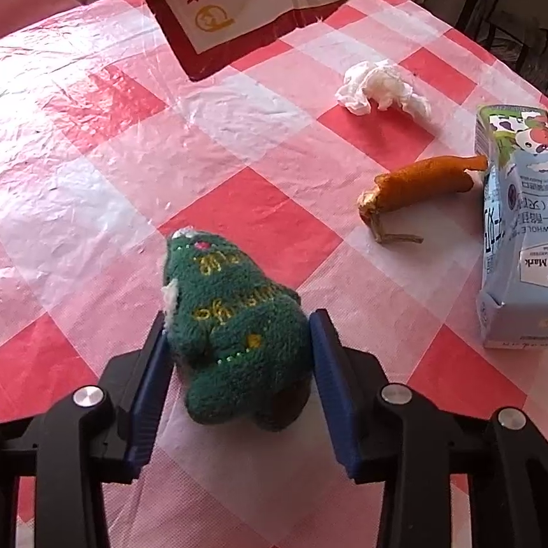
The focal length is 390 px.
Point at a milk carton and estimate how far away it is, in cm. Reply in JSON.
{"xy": [531, 225], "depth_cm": 11.4}
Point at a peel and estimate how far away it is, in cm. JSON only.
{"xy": [421, 187], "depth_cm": 15.9}
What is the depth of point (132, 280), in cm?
13.8
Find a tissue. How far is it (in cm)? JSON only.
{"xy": [380, 89], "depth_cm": 20.4}
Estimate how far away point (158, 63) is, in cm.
21.5
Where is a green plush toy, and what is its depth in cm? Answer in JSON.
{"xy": [233, 346], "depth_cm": 9.7}
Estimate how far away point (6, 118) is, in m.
0.18
